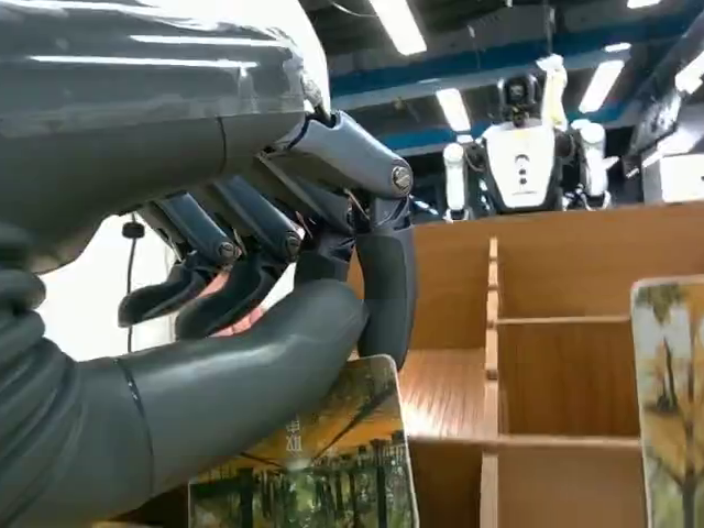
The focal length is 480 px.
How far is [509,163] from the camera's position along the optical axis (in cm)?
198.0

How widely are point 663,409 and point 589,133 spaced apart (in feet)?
6.99

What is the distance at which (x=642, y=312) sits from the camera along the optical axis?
0.10 meters

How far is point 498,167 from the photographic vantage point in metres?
2.00

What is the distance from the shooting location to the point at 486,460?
10.3cm

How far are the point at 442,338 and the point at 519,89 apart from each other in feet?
7.00

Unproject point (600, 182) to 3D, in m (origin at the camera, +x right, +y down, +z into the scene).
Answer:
(1.027, -0.339, 1.938)

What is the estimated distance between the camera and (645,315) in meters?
0.10

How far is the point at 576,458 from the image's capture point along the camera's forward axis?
100mm

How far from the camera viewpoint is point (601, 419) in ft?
0.46

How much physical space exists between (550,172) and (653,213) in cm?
190.2

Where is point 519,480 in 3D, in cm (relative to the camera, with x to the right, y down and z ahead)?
(3.7, 4.8, 10.3)

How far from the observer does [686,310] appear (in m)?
0.09

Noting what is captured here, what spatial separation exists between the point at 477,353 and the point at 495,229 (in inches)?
2.30

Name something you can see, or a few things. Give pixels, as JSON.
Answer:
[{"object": "card", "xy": [307, 463]}]
